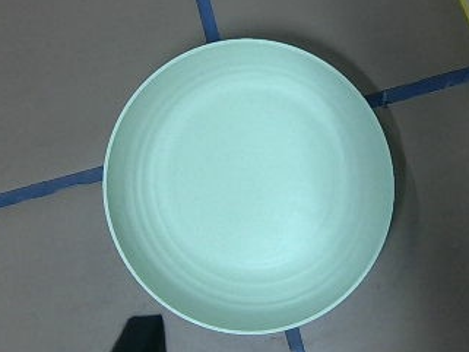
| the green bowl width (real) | 0.200 metres |
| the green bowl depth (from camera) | 0.481 metres |
